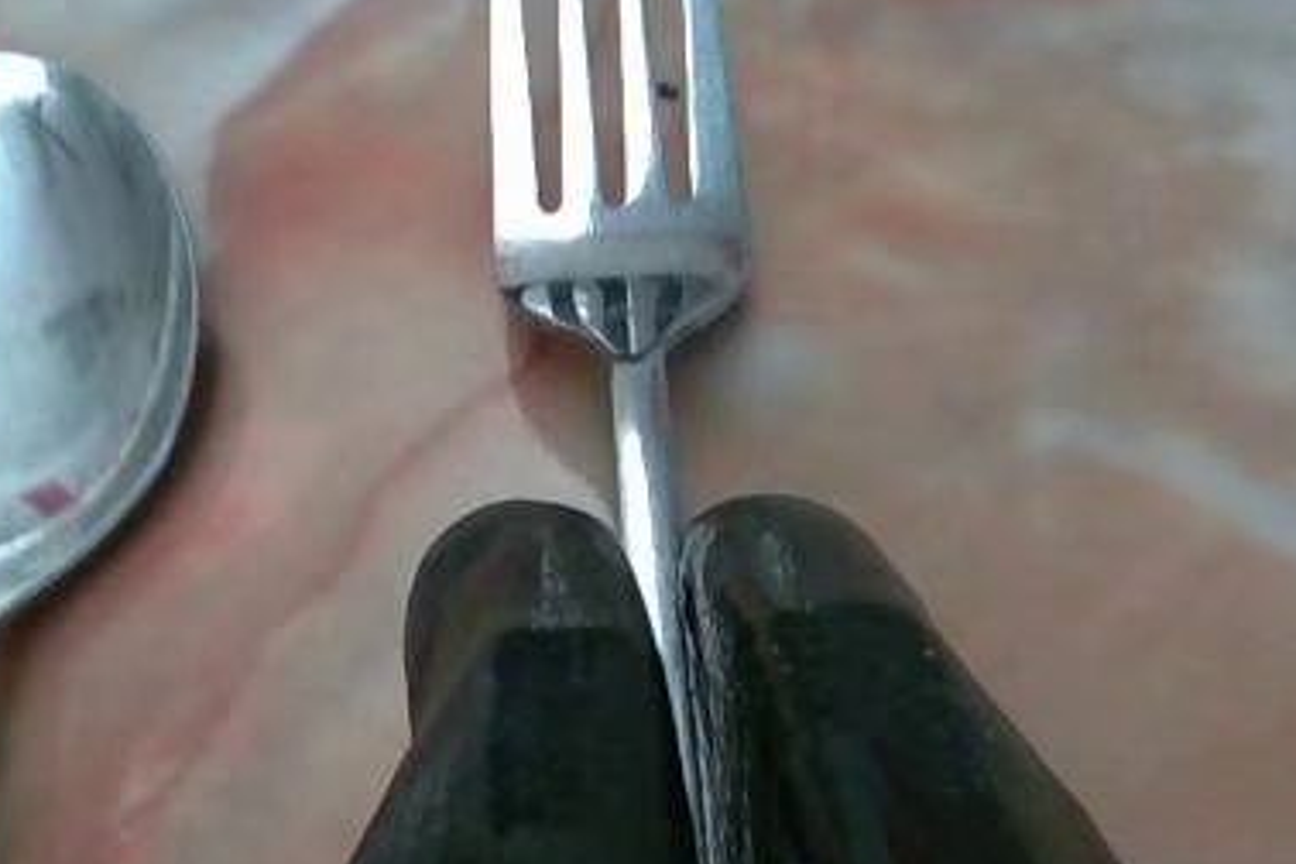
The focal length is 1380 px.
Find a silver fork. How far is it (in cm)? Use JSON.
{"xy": [636, 272], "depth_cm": 12.7}
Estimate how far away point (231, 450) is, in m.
0.133
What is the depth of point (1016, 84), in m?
0.151
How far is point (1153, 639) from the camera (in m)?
0.111
